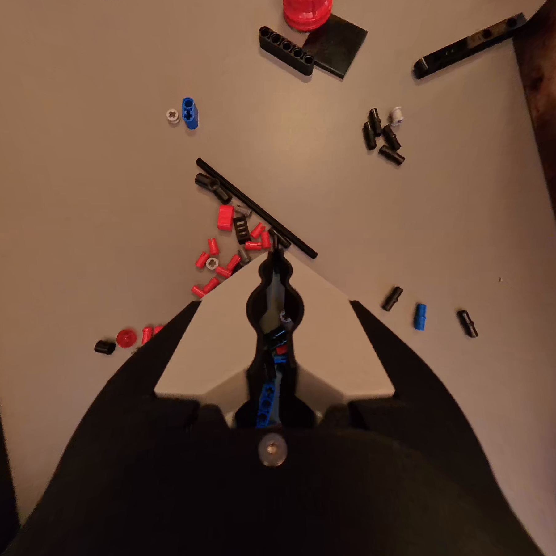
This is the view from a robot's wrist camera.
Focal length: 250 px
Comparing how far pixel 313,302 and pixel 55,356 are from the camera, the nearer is pixel 313,302.
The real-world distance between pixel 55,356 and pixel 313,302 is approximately 17 centimeters.
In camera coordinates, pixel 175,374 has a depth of 7 centimeters.
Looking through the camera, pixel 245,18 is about 16 centimeters away.
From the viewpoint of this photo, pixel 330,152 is 16 centimeters away.
